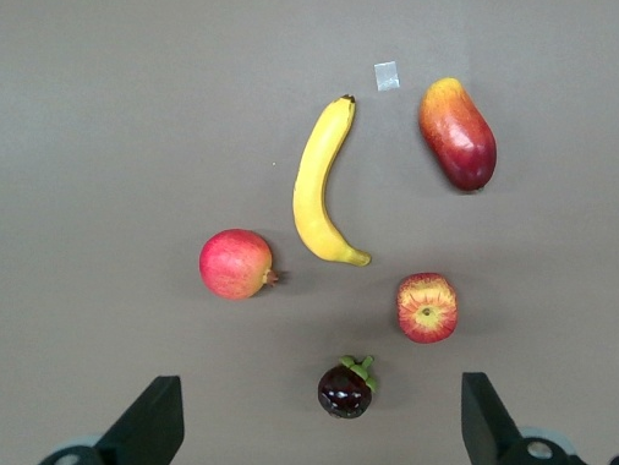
the elongated red-yellow fruit at x=453, y=126 width, estimated: 6.1 centimeters.
the elongated red-yellow fruit at x=453, y=126 measured length: 11.7 centimeters.
the elongated red-yellow fruit at x=453, y=126 range from camera: 47.8 centimeters.
